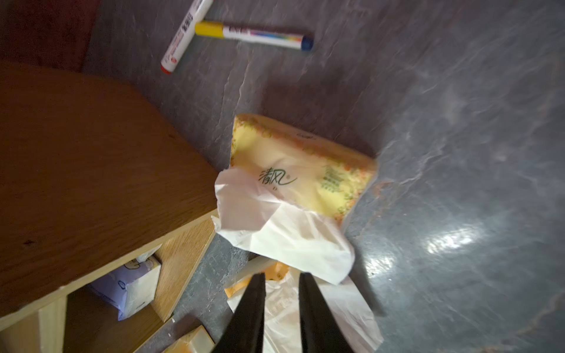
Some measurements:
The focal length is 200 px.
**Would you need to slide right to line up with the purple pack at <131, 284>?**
No

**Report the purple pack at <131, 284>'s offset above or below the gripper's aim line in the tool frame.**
0.184 m down

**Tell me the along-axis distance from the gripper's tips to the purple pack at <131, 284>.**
About 0.131 m

